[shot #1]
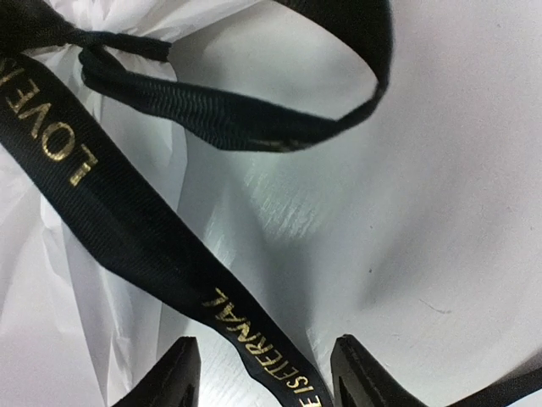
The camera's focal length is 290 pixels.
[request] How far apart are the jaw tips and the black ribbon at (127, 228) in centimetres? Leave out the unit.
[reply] 6.4
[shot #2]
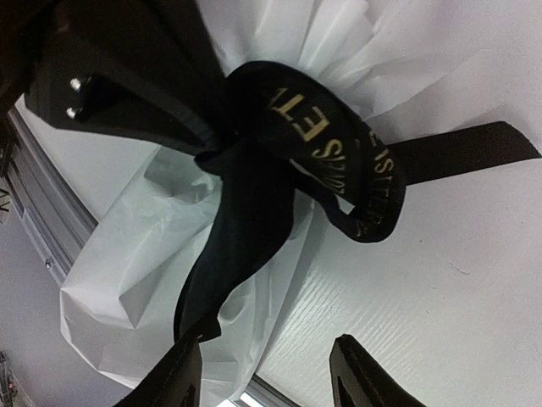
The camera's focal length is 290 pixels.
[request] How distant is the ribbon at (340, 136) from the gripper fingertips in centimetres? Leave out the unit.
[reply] 7.8
